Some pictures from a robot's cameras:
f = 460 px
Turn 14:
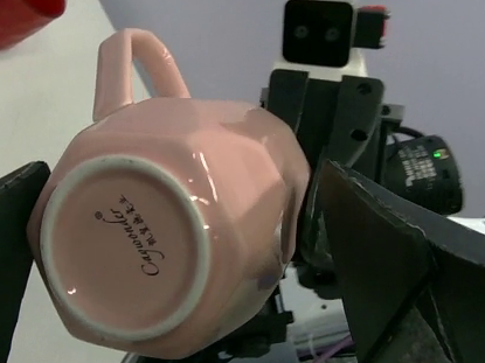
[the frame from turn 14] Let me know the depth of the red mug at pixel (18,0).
18.2 inches

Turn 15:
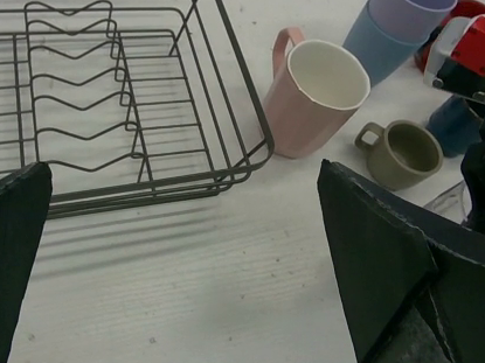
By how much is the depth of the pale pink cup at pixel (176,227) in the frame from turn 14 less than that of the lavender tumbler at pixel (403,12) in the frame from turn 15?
13.7 inches

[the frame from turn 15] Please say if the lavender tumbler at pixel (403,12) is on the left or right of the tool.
Right

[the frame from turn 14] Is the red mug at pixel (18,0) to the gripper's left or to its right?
Left

